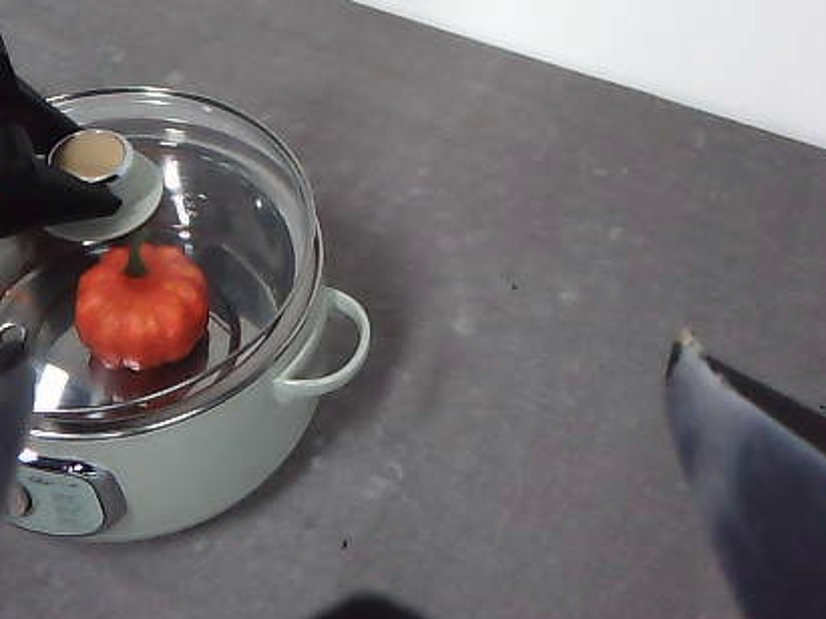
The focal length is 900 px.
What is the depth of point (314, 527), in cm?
55.4
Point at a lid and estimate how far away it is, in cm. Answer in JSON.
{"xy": [228, 195], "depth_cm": 59.4}
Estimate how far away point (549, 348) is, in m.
0.659
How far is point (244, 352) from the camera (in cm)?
48.5
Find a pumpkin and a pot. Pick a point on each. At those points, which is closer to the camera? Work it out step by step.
Pumpkin: pixel (141, 304), depth ~ 53.8 cm
Pot: pixel (197, 465), depth ~ 48.1 cm
Depths: 48.1 < 53.8
Answer: pot
